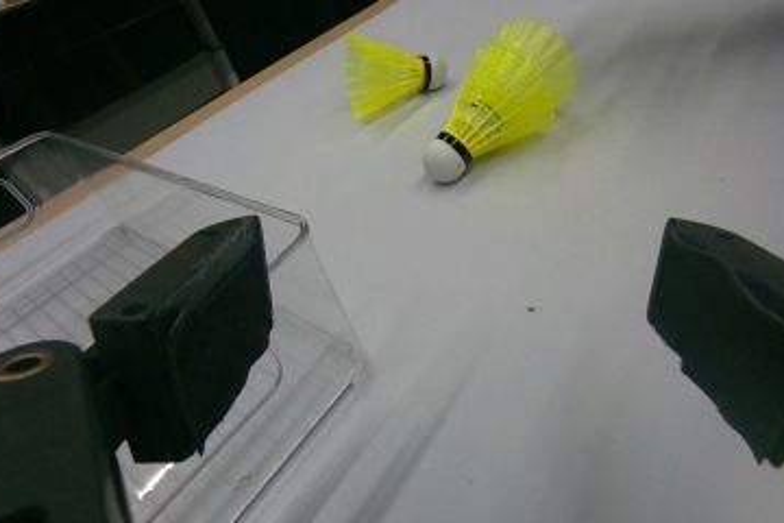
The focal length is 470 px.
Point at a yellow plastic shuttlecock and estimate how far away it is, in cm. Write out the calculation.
Pixel: (388, 73)
Opposite edges: (347, 76), (445, 76)
Size in the image = 445 - 347 = 98 px
True size ~ 8.0 cm
Depth = focal length * true size / size in the image = 470 * 8.0 / 98 = 38.4 cm
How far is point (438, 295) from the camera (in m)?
0.226
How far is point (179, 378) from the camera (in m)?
0.068
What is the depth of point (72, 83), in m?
1.516
